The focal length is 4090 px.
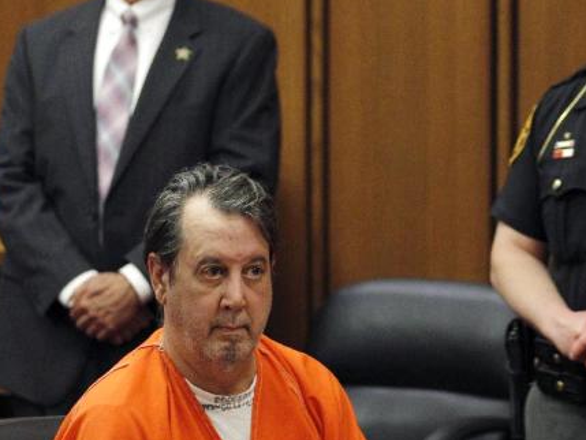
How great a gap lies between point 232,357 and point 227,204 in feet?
0.84

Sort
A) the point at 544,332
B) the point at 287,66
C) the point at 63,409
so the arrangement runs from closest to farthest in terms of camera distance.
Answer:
the point at 544,332, the point at 63,409, the point at 287,66

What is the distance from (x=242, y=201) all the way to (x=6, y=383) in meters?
3.81

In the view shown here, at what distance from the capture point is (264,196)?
6331 mm

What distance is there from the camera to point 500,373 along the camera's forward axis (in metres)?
9.75

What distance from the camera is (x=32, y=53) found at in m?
10.2

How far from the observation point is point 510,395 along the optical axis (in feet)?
30.2

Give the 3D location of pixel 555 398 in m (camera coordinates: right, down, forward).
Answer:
(0.51, 0.35, 8.03)

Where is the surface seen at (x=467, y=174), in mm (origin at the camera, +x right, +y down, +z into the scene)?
(471, -123, 11038)

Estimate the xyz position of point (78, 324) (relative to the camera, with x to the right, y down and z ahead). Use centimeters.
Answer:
(-50, 24, 956)

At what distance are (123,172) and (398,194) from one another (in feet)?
5.17

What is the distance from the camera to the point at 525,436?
8.48 m

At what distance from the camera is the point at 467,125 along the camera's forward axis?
11.0 metres

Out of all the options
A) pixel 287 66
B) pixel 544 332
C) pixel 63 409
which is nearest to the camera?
pixel 544 332

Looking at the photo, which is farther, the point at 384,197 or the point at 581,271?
the point at 384,197

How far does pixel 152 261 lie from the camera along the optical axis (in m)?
6.36

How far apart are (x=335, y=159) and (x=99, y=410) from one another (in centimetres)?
560

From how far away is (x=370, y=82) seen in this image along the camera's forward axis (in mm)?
11338

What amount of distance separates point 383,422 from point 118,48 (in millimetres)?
1124

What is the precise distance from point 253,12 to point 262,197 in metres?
5.38

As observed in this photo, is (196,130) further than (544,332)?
Yes

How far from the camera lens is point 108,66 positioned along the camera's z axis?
10.0 metres

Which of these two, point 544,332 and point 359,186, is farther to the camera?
point 359,186
